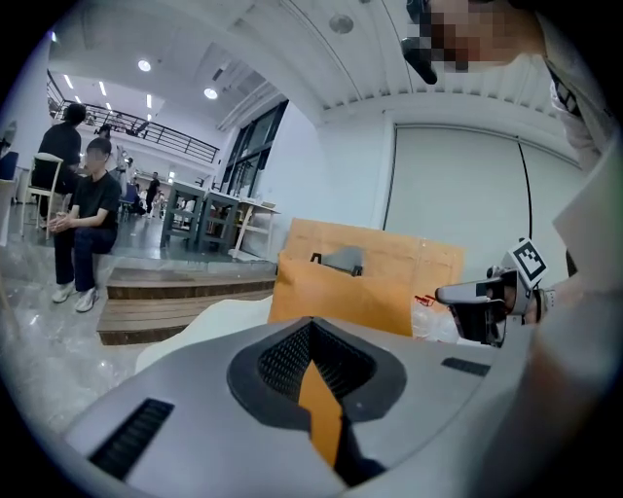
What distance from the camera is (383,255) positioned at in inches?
53.15

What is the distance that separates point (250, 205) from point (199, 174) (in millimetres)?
5698

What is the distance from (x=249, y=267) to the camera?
1692 mm

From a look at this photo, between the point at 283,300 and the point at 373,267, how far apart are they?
4.271 ft

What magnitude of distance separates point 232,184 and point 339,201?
4.340 metres

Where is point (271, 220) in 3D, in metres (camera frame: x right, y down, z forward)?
(-0.542, -0.360, 1.980)

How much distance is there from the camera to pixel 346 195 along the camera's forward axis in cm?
170.4

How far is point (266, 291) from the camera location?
147.7 cm

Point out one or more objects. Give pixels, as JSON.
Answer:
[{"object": "cushion", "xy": [337, 292]}]

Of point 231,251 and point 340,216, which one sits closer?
point 340,216

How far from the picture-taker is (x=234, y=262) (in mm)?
1566

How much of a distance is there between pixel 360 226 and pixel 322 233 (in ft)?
1.479

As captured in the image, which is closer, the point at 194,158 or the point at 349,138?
the point at 349,138

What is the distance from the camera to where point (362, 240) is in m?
1.475

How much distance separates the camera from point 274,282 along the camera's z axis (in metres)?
1.605

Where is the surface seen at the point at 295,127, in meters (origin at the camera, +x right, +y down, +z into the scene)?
(-0.289, -2.311, 2.407)

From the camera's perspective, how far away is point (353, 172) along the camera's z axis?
65.75 inches

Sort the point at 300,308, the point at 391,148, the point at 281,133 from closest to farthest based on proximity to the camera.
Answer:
the point at 300,308
the point at 391,148
the point at 281,133
